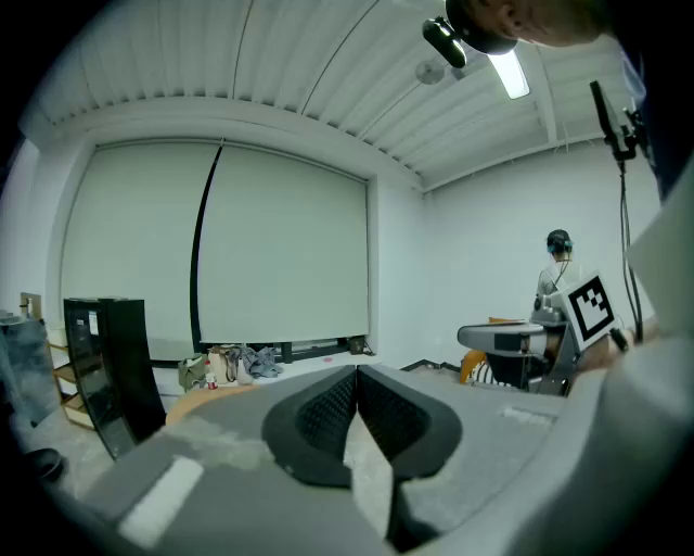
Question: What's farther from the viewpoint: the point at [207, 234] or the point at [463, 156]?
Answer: point at [463, 156]

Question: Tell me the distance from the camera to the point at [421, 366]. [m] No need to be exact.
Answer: 2.0

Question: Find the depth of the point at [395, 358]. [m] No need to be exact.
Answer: 1.8

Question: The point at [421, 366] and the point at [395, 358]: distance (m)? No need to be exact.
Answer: 0.6

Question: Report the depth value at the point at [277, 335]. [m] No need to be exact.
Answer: 1.4

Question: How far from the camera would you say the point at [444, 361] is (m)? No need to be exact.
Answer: 1.9

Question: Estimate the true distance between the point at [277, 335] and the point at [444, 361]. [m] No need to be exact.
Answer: 2.1

